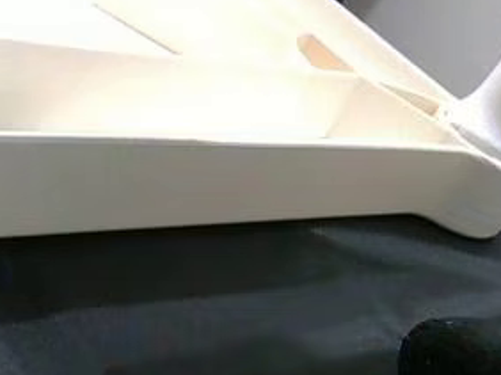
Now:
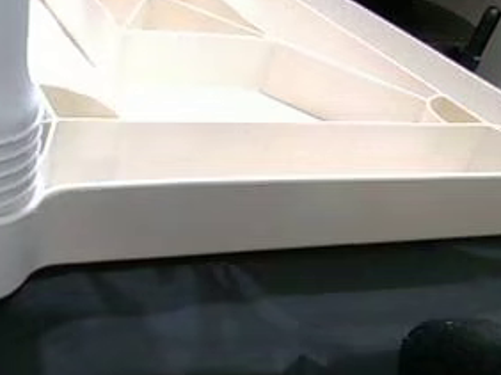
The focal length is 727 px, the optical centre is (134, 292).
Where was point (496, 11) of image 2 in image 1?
out of view
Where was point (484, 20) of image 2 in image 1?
out of view
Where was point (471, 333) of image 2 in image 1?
on the gripper
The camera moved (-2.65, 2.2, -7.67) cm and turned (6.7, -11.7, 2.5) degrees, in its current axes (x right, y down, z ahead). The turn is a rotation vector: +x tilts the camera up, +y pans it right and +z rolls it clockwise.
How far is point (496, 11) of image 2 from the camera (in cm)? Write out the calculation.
Match in image 1: out of view, so can't triangulate
Depth ~ 66.0 cm
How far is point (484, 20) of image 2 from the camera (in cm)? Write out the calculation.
Match in image 1: out of view, so can't triangulate
Depth ~ 66.2 cm
